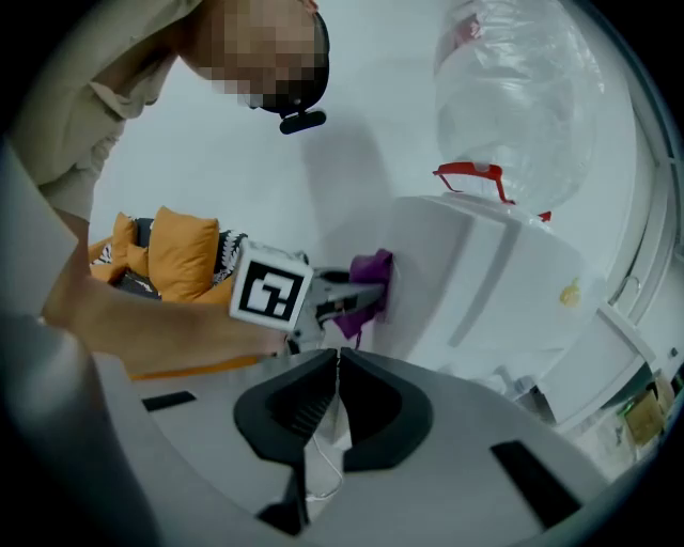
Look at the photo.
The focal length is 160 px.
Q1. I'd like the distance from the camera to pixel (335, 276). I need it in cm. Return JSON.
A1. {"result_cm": 25.0}

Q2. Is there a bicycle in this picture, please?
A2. No, there isn't.

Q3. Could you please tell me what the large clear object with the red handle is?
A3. It appears to be a large transparent plastic water bottle.

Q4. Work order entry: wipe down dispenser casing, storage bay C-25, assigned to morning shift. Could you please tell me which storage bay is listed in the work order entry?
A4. Bay C-25.

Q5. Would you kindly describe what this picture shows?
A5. A wide-angle view past a pair of black gripper jaws shows a person using a hand-held gripper with a black-and-white marker to hold a purple cloth against a white appliance, with orange cushions in the background.

